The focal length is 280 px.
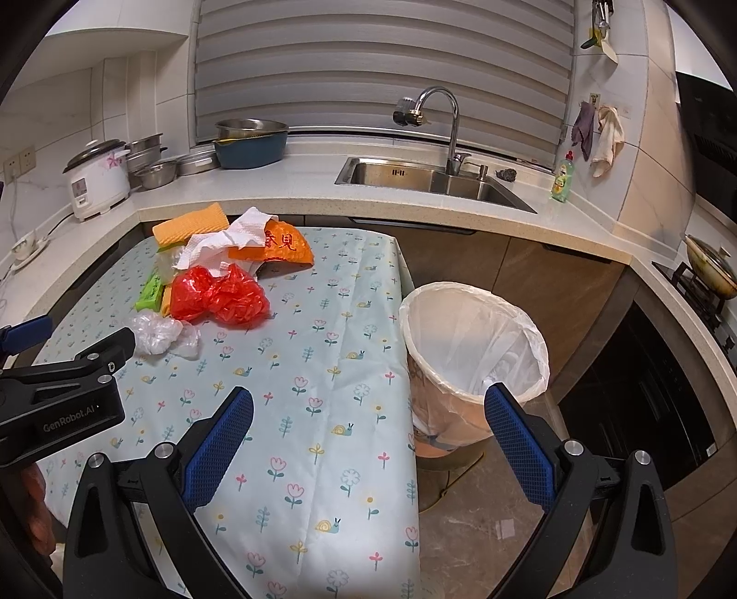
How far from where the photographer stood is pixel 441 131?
989 mm

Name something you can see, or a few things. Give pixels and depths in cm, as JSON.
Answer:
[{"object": "red plastic bag", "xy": [219, 297], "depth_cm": 33.9}]

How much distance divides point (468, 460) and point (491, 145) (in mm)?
1180

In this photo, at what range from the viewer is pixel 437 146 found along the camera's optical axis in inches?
39.30

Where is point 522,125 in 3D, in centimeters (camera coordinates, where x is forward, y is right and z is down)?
(92.2, 66.0, -80.2)

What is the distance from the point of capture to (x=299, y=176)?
2.383ft

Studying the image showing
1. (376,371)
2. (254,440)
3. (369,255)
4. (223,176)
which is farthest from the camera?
(223,176)

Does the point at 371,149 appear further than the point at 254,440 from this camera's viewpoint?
Yes

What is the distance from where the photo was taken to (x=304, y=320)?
1.242 ft

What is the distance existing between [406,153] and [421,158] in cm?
6.2

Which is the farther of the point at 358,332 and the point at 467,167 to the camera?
the point at 467,167

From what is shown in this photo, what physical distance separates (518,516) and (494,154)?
1.464 metres

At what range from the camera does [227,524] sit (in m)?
0.172

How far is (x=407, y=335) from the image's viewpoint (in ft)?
1.224

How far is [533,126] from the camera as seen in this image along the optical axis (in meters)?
0.914

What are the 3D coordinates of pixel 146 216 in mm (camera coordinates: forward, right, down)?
(574, -613, -257)

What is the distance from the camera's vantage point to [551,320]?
2.703ft

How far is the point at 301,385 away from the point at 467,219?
514 mm
